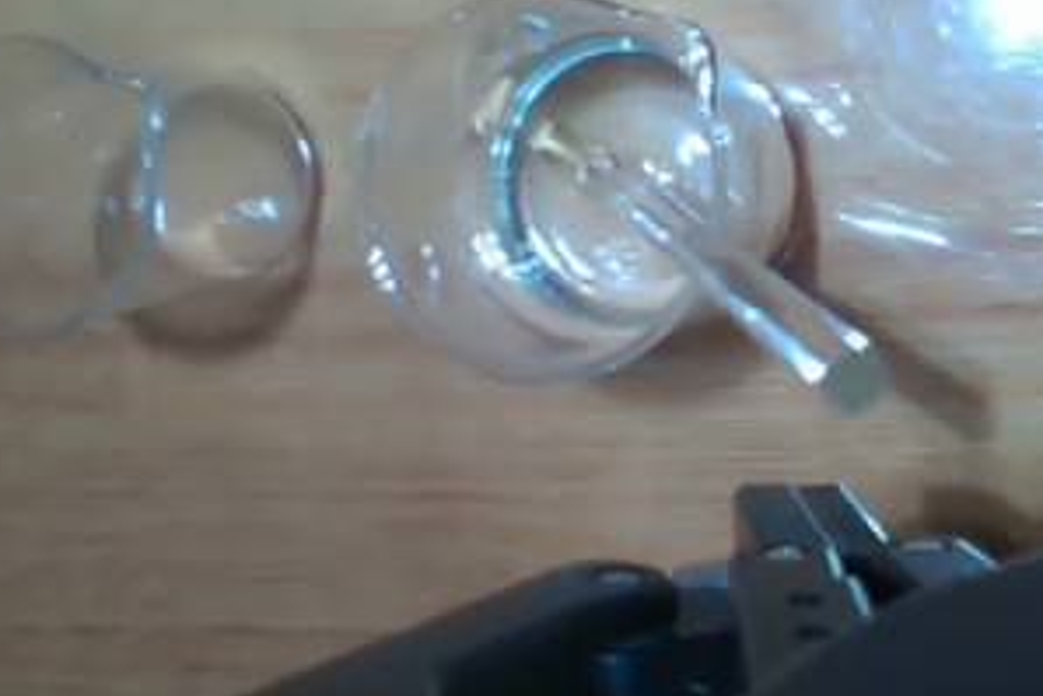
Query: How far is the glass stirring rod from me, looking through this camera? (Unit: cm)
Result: 22.4 cm
